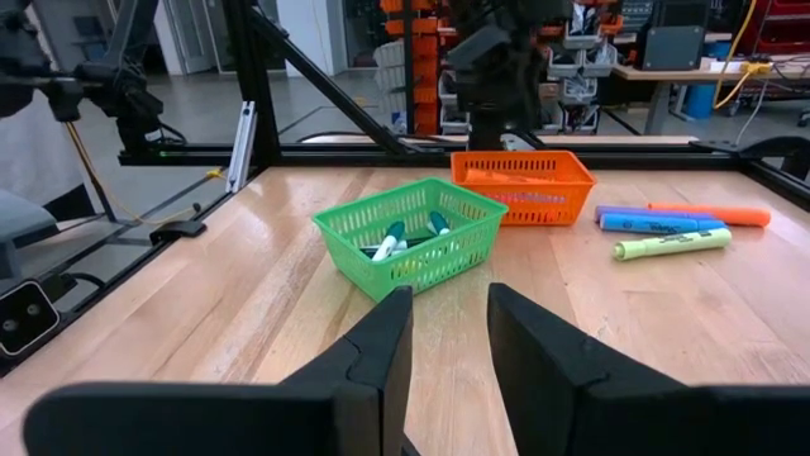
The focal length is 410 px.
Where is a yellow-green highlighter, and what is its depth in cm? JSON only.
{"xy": [671, 241], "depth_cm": 39.0}
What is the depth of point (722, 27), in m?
3.288
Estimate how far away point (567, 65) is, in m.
1.965
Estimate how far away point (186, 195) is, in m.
2.634
